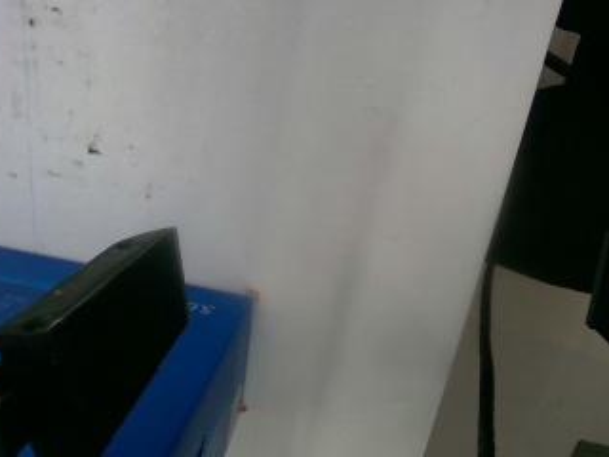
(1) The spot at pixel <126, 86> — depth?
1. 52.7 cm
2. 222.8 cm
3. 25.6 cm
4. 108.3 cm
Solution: 3
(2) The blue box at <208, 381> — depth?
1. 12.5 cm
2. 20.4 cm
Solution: 2
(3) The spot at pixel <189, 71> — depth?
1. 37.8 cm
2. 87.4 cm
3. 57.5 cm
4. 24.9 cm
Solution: 4
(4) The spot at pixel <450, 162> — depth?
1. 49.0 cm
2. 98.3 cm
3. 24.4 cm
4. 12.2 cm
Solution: 3
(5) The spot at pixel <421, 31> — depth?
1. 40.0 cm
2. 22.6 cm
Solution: 2
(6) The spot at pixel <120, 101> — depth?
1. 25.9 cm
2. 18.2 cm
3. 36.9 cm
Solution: 1
